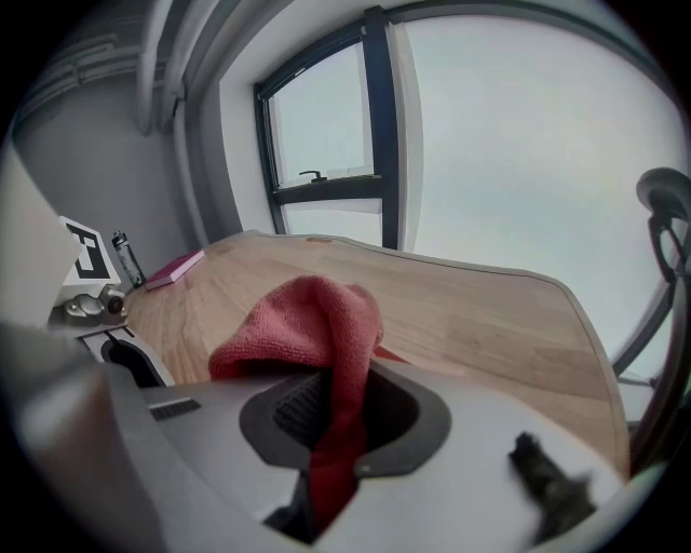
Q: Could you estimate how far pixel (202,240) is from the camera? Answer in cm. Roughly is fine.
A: I'd estimate 124 cm.
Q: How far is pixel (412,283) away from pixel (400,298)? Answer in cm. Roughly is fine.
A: 5 cm
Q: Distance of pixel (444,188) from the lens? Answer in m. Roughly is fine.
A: Approximately 0.58 m.
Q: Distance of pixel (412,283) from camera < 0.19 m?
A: no
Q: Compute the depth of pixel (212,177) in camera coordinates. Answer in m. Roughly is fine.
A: The depth is 1.00 m.
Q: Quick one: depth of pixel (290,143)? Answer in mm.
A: Approximately 871 mm.
